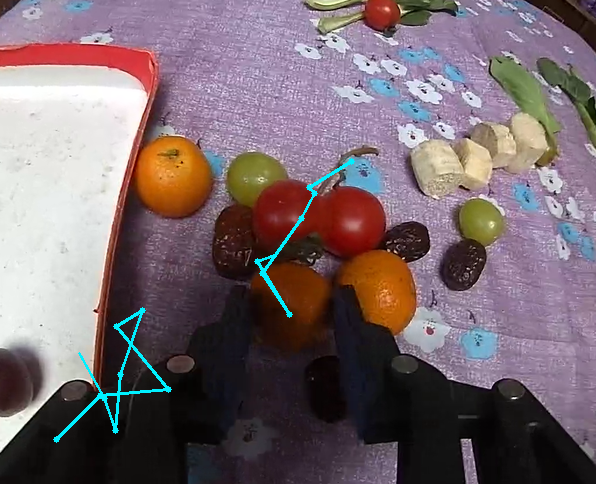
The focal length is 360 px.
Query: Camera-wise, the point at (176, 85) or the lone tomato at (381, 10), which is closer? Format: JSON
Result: {"answer": "point at (176, 85)"}
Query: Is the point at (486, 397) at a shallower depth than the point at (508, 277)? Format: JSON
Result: {"answer": true}
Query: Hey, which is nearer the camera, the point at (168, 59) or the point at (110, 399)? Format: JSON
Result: {"answer": "point at (110, 399)"}
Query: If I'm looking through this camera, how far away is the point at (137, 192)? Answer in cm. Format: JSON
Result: {"answer_cm": 14.2}
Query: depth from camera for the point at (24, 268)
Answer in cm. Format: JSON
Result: {"answer_cm": 12.4}
